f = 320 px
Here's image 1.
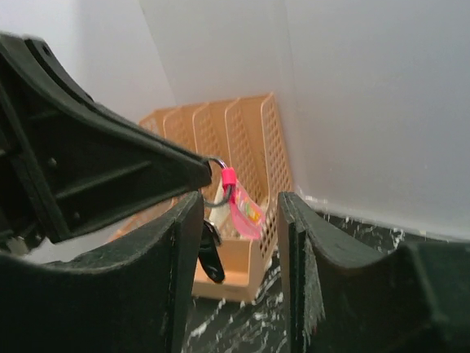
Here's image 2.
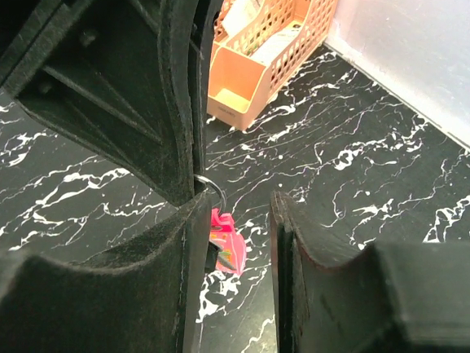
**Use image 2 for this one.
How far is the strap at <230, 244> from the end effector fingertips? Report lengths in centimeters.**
roughly 4.4 centimeters

